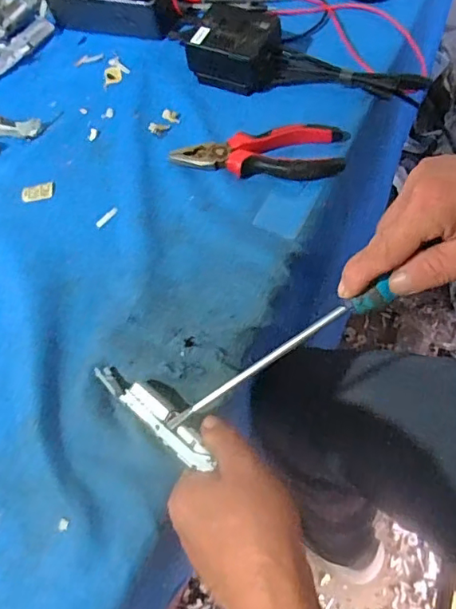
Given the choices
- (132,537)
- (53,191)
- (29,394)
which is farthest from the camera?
(53,191)

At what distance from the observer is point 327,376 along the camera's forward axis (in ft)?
1.68

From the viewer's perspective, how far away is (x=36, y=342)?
42.0 cm

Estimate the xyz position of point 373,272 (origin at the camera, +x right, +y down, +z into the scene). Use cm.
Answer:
(8.7, -2.1, 29.3)

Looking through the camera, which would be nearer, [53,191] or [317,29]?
[53,191]

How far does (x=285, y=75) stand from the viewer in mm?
503

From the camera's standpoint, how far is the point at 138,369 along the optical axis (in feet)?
1.29

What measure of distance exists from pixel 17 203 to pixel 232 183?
0.19m

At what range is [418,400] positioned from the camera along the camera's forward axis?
0.47 meters

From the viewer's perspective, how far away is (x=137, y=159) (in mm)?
487

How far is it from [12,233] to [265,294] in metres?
0.23

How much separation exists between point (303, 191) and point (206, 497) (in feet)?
0.84

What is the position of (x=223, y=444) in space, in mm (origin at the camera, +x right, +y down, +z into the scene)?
(2, 84, 346)

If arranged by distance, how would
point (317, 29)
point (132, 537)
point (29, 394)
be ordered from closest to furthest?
point (132, 537) → point (29, 394) → point (317, 29)

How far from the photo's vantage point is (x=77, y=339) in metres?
0.41

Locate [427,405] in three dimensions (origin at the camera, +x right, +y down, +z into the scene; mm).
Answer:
(187, 88, 468)

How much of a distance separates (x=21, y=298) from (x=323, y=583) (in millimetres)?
714

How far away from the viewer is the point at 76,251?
0.46 m

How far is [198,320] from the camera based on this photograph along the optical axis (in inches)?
16.05

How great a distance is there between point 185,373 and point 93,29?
16.78 inches

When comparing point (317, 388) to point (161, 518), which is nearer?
point (161, 518)

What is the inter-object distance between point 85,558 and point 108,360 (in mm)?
121

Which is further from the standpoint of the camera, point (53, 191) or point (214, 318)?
point (53, 191)
